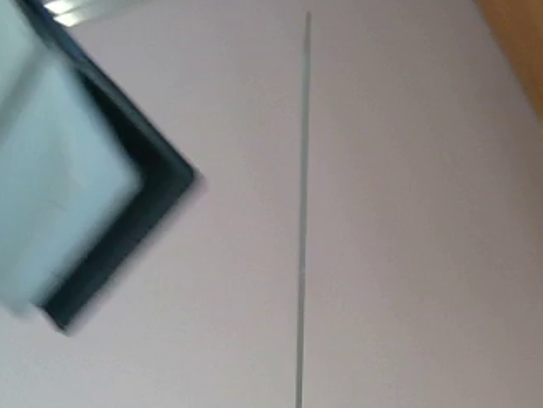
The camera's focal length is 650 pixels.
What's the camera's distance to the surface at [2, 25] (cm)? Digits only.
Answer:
23
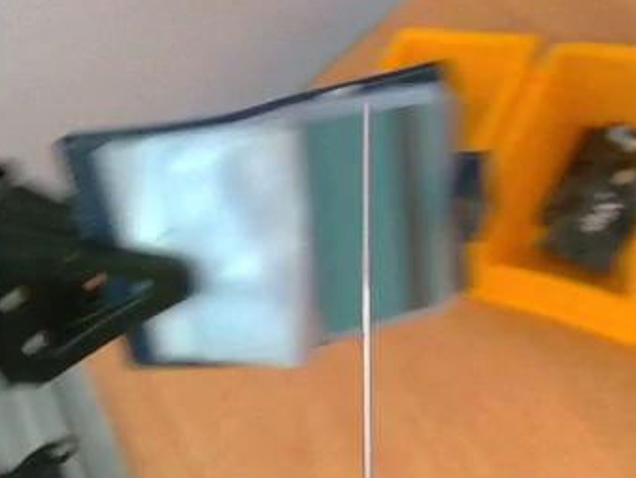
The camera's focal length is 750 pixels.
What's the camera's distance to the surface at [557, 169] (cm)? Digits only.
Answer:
53
